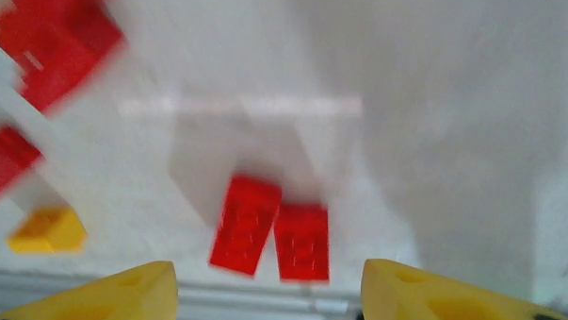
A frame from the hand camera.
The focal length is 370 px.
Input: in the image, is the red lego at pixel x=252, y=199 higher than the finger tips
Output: yes
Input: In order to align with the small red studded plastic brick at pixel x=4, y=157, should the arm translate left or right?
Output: left
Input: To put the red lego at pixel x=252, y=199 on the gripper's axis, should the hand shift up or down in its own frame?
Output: down
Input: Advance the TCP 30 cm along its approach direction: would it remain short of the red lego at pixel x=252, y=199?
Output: no
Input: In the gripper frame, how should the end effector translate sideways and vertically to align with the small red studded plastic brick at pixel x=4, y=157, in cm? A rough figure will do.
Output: left by 16 cm / down by 4 cm
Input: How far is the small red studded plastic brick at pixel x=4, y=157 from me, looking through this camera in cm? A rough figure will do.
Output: 22 cm
